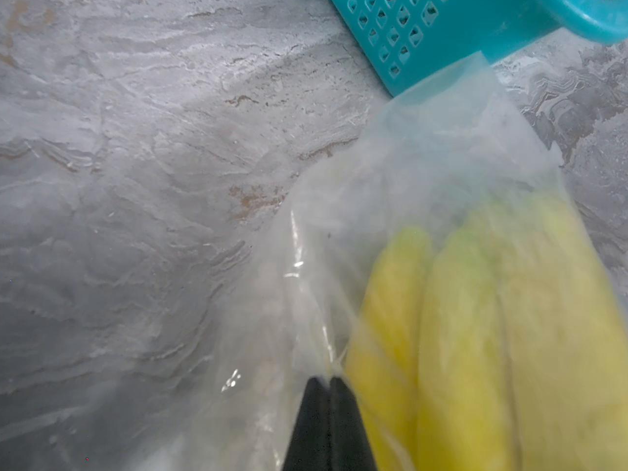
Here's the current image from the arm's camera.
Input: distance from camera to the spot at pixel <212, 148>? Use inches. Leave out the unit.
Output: 6.0
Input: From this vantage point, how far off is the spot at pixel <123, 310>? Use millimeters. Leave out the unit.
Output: 128
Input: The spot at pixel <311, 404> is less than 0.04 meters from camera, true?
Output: no
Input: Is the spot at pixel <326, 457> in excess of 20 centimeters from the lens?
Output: no
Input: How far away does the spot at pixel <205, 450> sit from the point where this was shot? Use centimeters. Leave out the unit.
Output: 12.7
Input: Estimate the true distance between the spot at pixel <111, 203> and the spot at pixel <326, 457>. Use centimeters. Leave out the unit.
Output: 11.7
